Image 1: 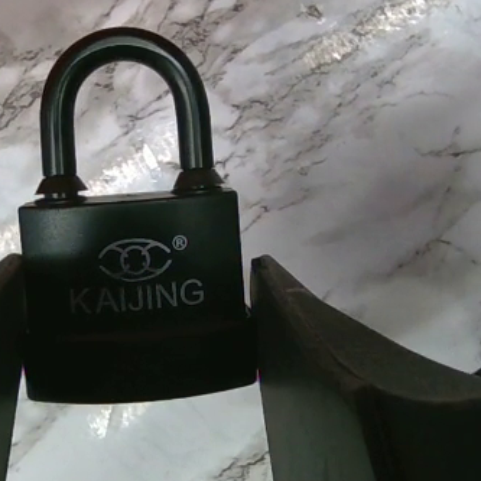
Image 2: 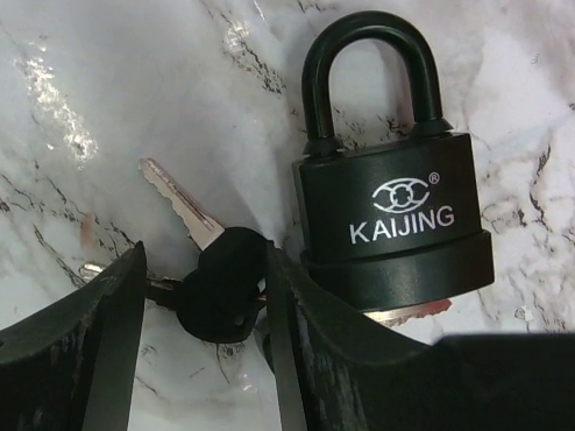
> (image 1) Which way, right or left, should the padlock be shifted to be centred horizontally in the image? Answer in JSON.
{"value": "right"}
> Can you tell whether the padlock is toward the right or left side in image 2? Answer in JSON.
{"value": "right"}
